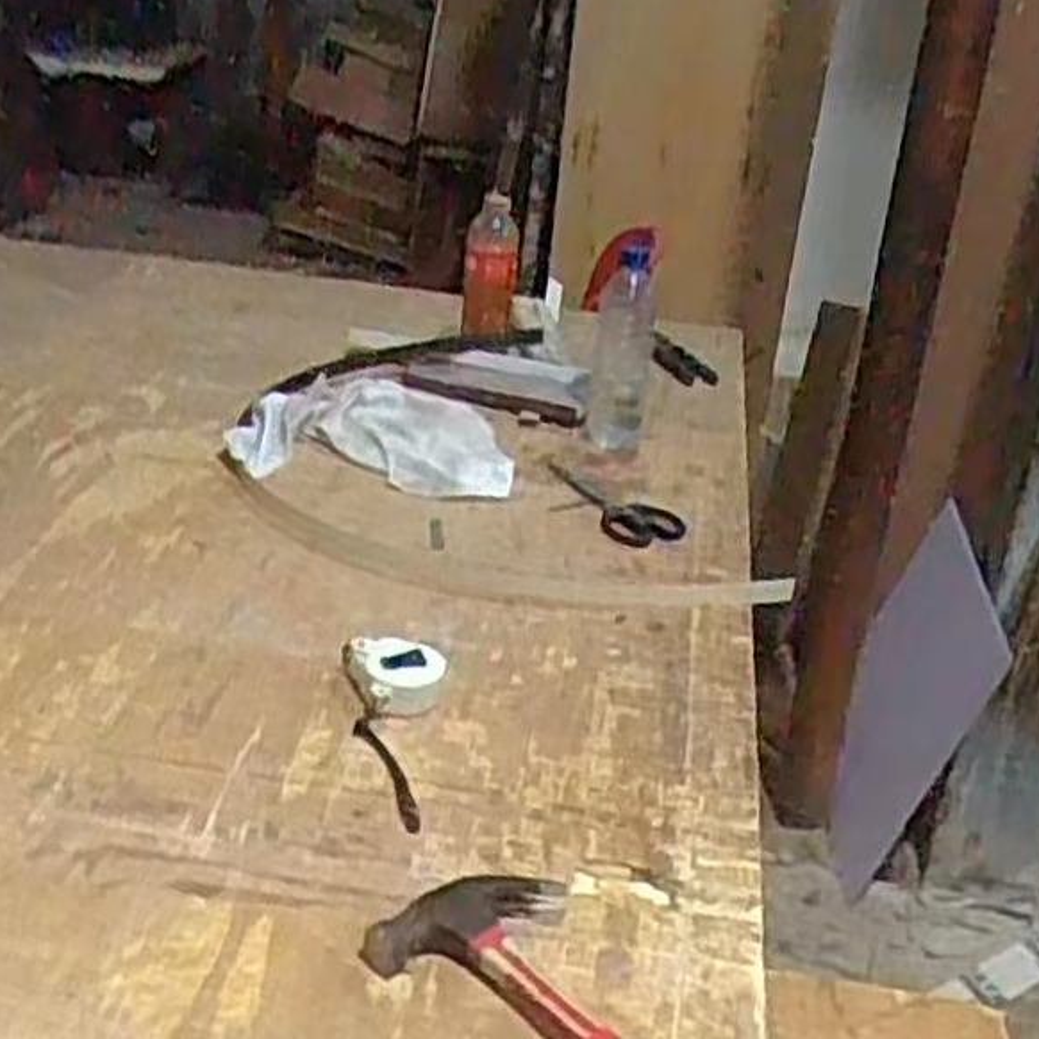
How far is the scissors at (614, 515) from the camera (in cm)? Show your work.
Edge pixels: (548, 469), (687, 528)
True size parallel to the image plane ≈ 15.5 cm
Size in the image = √((687 - 548)² + (528 - 469)²) = 151 px
Focal length ≈ 1320 px
Distance = focal length · true size / size in the image = 1320 · 15.5 / 151 = 135.5 cm
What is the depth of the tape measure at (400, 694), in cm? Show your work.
Edge pixels: (435, 647), (406, 830)
True size parallel to the image plane ≈ 13.5 cm
Size in the image = √((435 - 406)² + (830 - 647)²) = 185 px
Distance = focal length · true size / size in the image = 1320 · 13.5 / 185 = 96.3 cm
